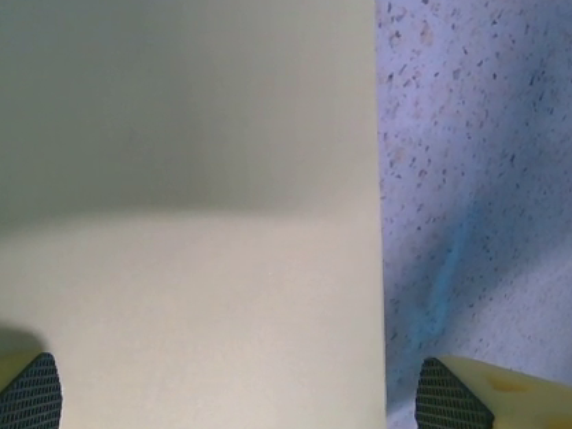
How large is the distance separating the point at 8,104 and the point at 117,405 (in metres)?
0.064

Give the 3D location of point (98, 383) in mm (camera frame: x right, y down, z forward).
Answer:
(-36, 32, 101)

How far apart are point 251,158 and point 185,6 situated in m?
0.035

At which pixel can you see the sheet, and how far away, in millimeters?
[133,132], 89 millimeters

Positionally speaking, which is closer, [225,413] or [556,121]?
[225,413]

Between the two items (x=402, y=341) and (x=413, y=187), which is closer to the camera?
(x=413, y=187)

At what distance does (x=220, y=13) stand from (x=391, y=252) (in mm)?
104

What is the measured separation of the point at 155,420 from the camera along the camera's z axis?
11.6 centimetres

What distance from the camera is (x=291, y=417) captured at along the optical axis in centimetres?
16.0

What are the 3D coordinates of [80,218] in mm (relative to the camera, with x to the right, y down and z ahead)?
(-34, 1, 86)

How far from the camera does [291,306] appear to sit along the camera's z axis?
0.462 ft

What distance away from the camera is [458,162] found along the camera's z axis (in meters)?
0.188

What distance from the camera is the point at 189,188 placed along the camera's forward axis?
0.101m

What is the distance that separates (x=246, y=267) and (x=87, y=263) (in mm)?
41

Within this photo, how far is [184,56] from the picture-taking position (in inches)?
3.61

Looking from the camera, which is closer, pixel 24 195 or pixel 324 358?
pixel 24 195

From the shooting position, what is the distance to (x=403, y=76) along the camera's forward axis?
0.145m

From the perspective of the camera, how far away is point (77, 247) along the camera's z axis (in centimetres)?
8.8
